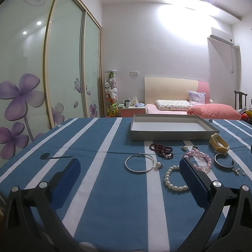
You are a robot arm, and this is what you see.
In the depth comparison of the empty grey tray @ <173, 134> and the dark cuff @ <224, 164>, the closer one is the dark cuff.
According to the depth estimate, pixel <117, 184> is 0.21 m from the camera.
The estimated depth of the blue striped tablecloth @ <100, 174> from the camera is 0.24 m.
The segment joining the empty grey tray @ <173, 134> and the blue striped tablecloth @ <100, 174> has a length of 0.25 m.
